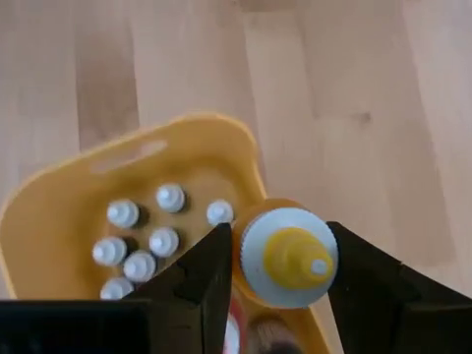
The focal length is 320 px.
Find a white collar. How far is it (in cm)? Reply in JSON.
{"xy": [250, 280], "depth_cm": 8.6}
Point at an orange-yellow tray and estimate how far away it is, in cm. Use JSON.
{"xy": [60, 196], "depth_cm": 18.2}
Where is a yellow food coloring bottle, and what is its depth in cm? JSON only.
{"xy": [287, 258], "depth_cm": 8.0}
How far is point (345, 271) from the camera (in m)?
0.08
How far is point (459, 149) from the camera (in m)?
0.27
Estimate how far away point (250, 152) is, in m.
0.19
